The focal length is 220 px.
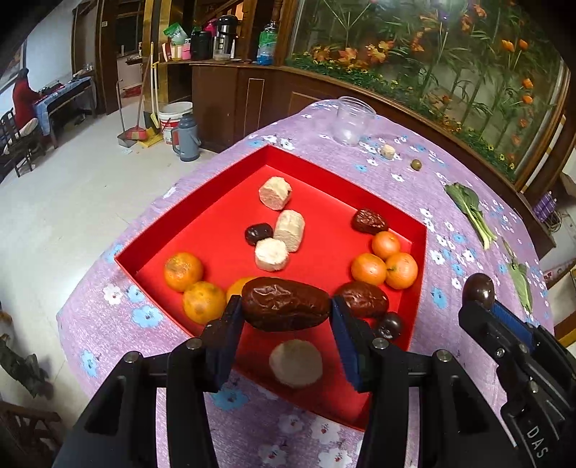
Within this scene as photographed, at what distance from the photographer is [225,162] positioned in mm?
286

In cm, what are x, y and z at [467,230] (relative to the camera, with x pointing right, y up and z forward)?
(33.7, 2.4, 31.3)

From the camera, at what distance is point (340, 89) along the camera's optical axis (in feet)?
3.442

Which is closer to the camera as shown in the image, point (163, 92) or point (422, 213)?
point (422, 213)

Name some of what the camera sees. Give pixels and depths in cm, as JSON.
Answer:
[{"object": "small dark fruit", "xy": [258, 233], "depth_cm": 20.3}, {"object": "red tray", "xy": [202, 229], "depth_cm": 21.3}, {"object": "wrinkled red date", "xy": [286, 304], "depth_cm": 10.3}]

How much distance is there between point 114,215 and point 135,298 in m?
1.368

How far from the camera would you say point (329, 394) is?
13.9 centimetres

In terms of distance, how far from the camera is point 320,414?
108 millimetres

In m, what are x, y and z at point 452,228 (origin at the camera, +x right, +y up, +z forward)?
(0.284, 0.025, 0.304)

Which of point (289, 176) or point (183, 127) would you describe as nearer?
point (289, 176)

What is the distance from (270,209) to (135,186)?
4.969ft

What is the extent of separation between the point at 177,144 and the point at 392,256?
1709mm

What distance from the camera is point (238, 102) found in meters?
1.230

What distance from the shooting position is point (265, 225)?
20.8 centimetres

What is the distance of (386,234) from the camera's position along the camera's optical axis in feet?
0.724

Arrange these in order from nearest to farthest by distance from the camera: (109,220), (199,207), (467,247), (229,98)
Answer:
1. (199,207)
2. (467,247)
3. (109,220)
4. (229,98)

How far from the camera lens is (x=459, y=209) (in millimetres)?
352

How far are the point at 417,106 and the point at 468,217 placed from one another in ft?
3.472
